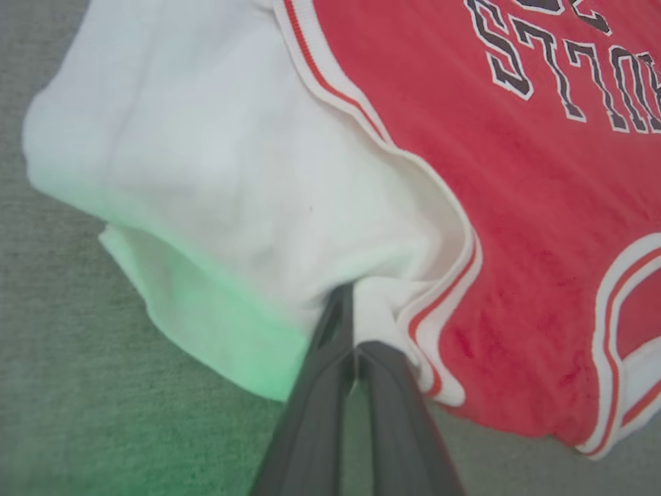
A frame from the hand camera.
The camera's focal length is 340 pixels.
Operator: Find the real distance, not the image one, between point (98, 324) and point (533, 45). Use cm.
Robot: Approx. 22.6cm
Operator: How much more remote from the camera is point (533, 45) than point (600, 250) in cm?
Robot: Approx. 2.3cm
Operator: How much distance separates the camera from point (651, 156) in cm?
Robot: Approx. 17.0cm
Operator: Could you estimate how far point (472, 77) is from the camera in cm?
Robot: Approx. 14.5cm
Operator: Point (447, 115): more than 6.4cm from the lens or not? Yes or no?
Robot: Yes
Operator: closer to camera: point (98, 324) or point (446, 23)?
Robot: Point (98, 324)
